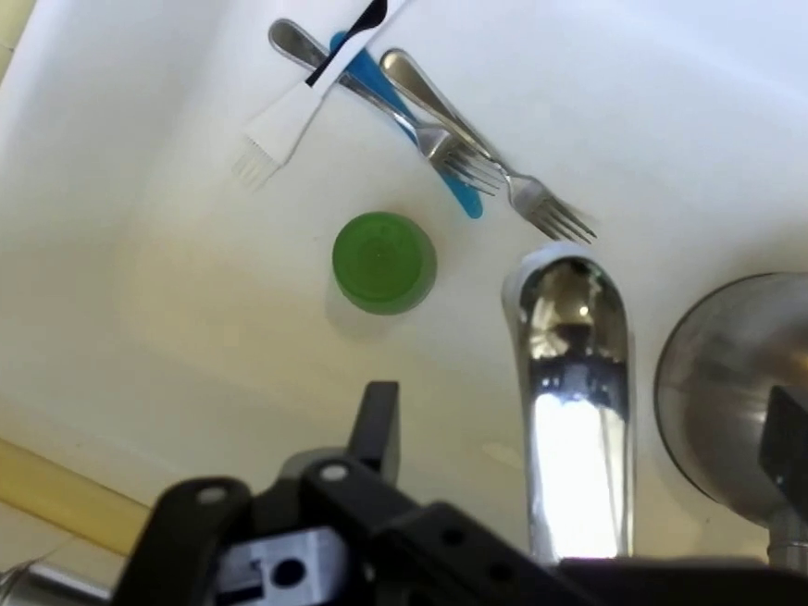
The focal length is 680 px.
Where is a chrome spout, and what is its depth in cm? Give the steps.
Location: (563, 303)
Endpoints: (522, 406), (632, 394)
Size in pixels = √((632 - 522)² + (406 - 394)²) = 111 px
Physical size ≈ 2.7 cm
Depth = focal length · physical size / size in pixels = 680 · 2.7 / 111 = 16.5 cm
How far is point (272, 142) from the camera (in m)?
0.515
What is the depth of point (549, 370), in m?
0.162
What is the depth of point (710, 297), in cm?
52.8
